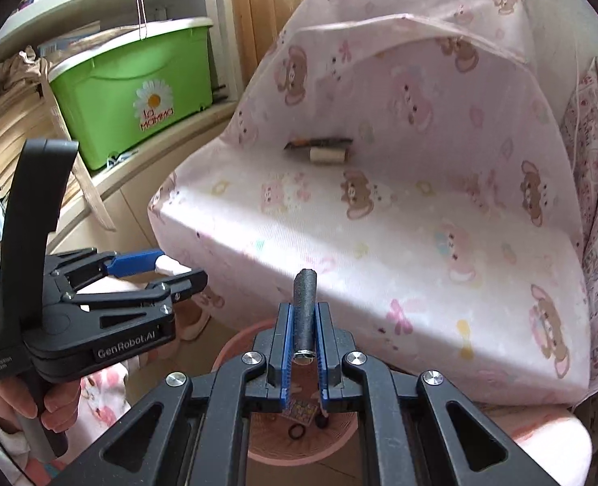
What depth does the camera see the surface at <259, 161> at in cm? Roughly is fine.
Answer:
35 centimetres
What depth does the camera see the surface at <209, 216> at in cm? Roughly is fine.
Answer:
27 centimetres
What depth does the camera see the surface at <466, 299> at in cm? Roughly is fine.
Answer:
17 centimetres
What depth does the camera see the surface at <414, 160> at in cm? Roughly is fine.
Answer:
29 centimetres
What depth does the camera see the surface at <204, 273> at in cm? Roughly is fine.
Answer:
18 centimetres
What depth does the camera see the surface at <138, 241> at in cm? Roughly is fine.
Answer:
50 centimetres
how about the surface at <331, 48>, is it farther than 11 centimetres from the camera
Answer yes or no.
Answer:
yes
